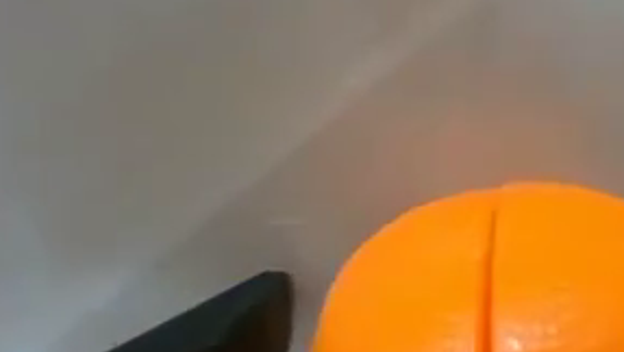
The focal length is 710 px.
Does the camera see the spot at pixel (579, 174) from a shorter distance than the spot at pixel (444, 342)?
Nope.

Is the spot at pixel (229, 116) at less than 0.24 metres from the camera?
Yep.

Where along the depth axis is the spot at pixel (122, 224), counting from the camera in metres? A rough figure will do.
0.11

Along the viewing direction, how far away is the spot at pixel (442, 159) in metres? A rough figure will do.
0.10

